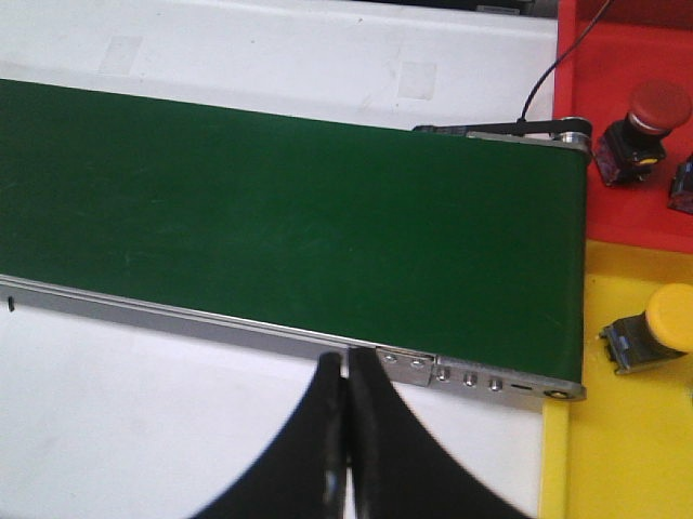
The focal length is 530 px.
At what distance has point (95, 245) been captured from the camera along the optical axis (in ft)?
1.102

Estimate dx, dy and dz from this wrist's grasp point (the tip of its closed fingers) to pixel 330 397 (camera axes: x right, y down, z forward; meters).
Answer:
(-0.005, -0.006, -0.026)

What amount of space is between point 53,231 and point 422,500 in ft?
1.125

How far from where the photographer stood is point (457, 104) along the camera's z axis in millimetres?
452

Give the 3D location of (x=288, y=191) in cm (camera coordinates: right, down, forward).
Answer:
(-3.5, -3.6, 34.4)

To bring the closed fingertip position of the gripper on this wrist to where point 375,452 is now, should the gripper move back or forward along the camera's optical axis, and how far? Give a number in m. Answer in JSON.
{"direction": "back", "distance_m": 0.042}

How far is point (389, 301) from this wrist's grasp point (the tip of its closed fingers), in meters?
0.193

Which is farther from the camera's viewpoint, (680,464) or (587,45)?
(587,45)

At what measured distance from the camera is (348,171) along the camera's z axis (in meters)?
0.348

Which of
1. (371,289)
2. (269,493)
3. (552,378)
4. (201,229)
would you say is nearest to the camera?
(269,493)

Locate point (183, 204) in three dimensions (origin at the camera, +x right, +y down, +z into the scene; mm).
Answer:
(-103, -27, 345)

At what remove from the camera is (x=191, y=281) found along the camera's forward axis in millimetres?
322

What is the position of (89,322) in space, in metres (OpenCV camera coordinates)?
(-0.185, 0.055, 0.391)

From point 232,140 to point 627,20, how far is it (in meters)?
0.360

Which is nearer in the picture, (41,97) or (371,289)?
(371,289)

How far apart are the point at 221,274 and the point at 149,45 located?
29.6 cm

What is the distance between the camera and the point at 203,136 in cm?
36.7

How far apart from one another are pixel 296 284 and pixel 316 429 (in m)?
0.237

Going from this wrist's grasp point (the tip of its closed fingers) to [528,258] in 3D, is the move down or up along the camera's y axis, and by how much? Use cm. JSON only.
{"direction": "up", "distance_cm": 2.5}

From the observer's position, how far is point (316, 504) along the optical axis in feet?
0.205

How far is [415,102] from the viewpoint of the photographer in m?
0.457

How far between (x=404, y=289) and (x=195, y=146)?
0.174 meters

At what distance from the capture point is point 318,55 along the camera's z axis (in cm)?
48.6

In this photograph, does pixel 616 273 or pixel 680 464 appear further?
pixel 616 273

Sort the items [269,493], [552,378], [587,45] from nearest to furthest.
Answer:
[269,493] → [552,378] → [587,45]

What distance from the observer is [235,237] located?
332mm

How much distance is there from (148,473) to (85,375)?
84 mm
